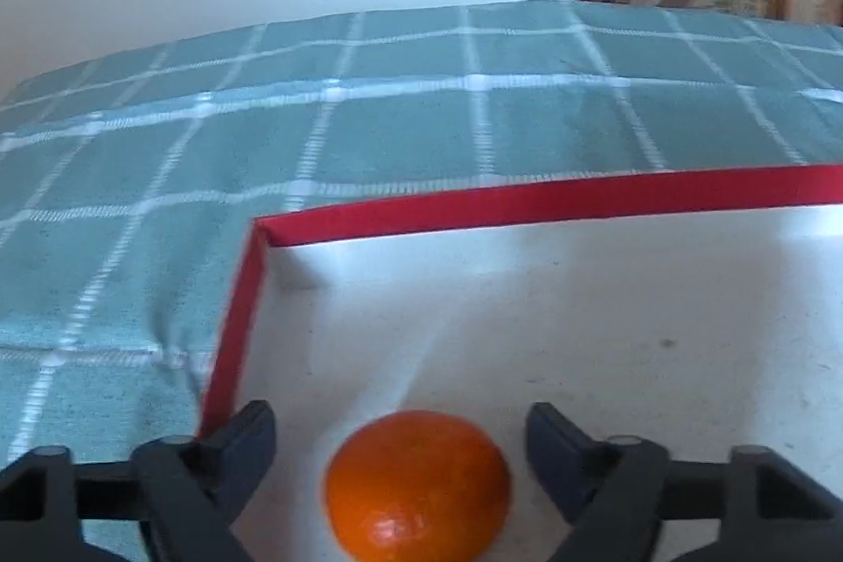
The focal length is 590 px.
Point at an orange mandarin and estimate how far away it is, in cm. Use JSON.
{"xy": [417, 488], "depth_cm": 12.3}
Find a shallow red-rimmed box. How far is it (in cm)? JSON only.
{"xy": [582, 194], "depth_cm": 20.9}
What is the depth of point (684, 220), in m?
0.212
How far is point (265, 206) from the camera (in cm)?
27.5
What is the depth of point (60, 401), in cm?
19.5
